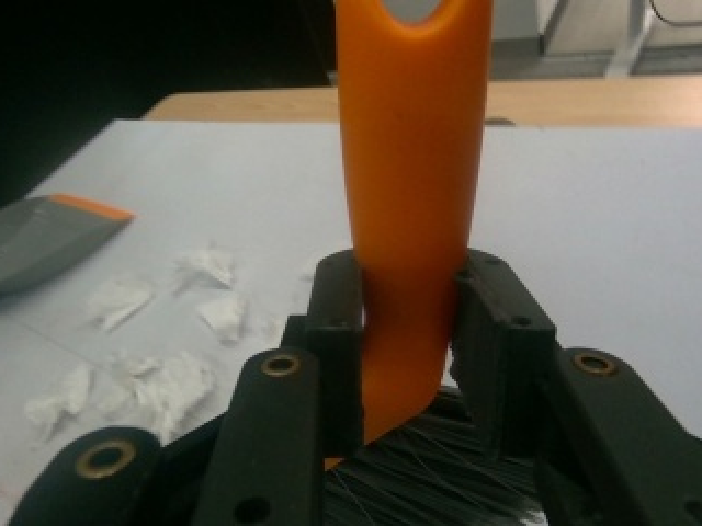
Along the camera's viewing axis, the orange handle at (413, 165) is 3 inches out.
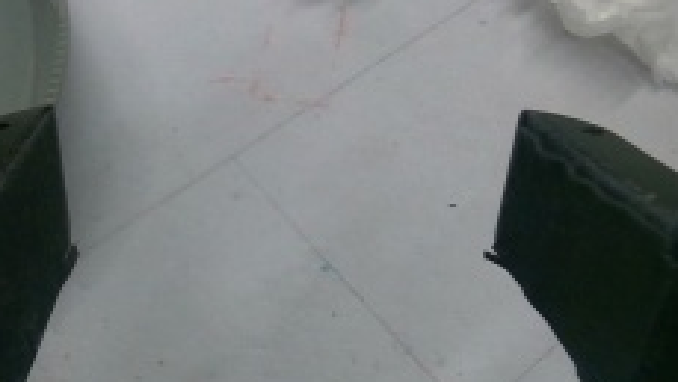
Along the camera's viewing axis, the surface at (119, 19) is 8 inches out.
